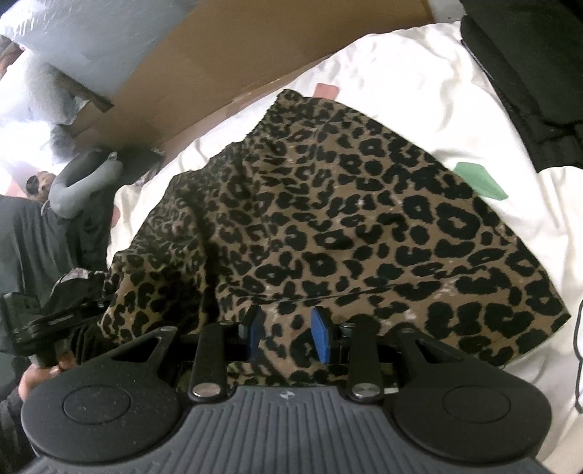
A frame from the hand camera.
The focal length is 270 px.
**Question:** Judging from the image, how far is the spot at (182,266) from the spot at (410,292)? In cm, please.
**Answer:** 24.4

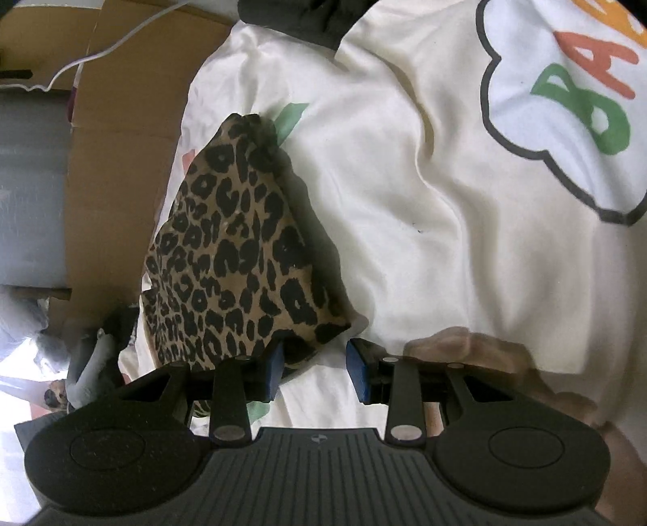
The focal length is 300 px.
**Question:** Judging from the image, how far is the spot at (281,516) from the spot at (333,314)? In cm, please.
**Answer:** 11.7

